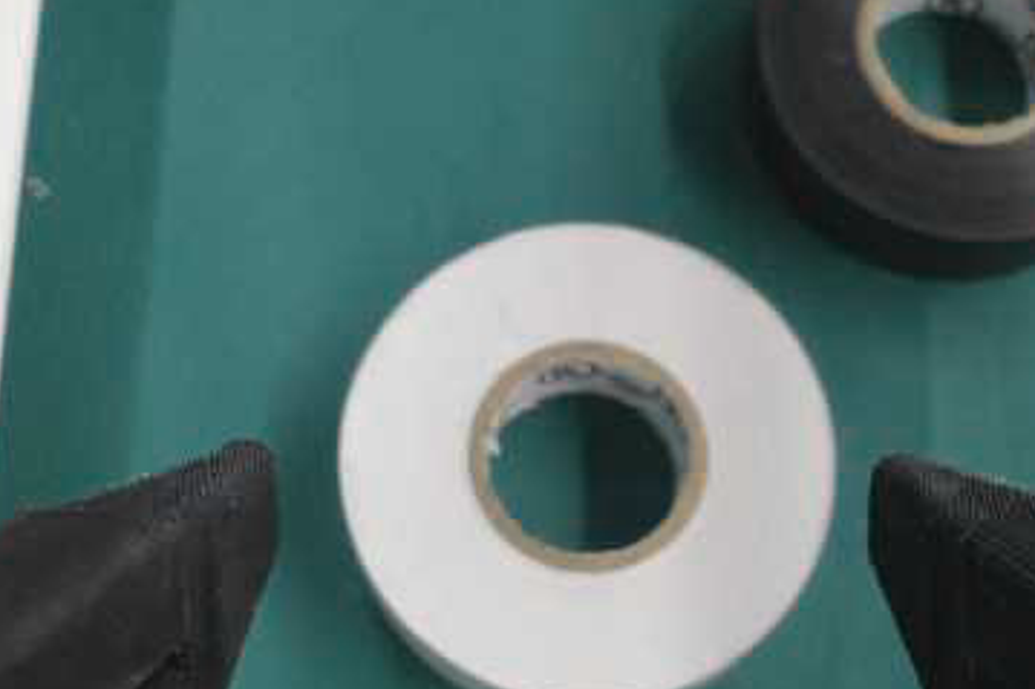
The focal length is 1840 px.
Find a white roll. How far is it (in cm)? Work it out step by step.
Position in the image: (546, 312)
Opposite edges: (341, 471), (834, 471)
Size in pixels = 834 - 341 = 493 px
True size: about 7.4 cm
Depth = focal length * true size / size in pixels = 1840 * 7.4 / 493 = 27.6 cm
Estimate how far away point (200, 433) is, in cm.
29.2
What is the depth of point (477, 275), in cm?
28.4
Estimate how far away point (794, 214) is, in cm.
31.0
